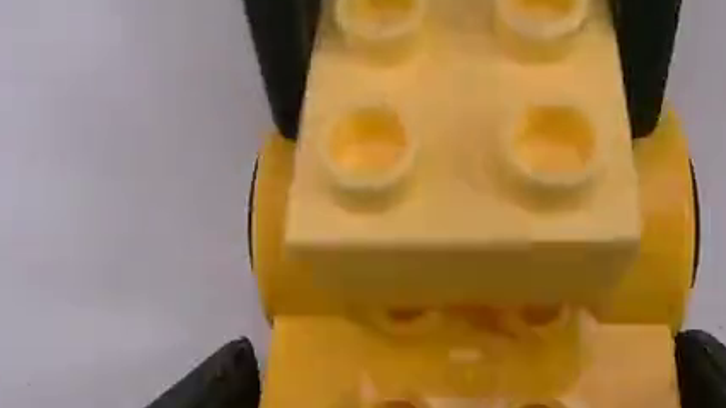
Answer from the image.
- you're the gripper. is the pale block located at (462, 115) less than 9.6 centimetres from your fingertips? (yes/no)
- yes
